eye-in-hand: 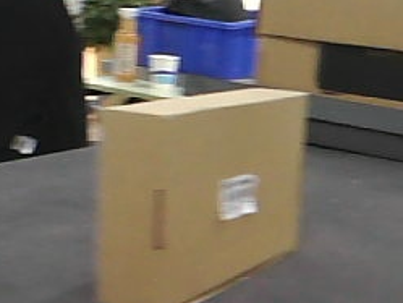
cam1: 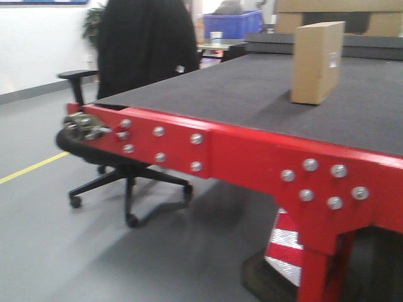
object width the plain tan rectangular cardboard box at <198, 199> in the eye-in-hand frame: 153 mm
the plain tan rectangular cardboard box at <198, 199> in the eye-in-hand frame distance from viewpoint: 564 mm
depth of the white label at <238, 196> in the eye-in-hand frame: 610 mm
